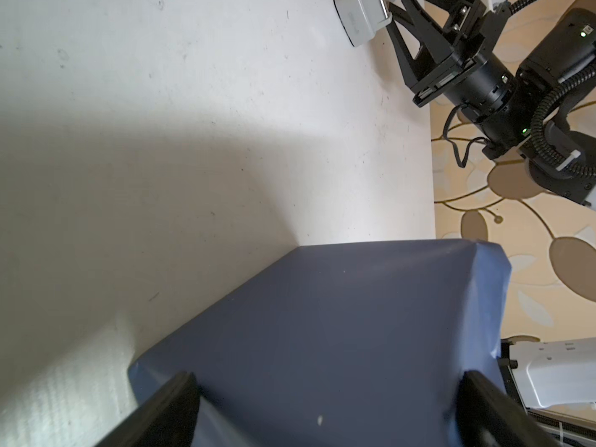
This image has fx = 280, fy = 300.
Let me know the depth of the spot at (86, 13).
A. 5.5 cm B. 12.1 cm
B. 12.1 cm
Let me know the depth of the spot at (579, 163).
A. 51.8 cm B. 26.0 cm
B. 26.0 cm
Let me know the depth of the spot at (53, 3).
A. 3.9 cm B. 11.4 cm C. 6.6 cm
B. 11.4 cm
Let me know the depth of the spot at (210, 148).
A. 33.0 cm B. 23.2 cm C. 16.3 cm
C. 16.3 cm
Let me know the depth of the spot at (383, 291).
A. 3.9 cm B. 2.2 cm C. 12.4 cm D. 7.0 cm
C. 12.4 cm
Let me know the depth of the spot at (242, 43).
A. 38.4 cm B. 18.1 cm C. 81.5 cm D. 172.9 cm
B. 18.1 cm
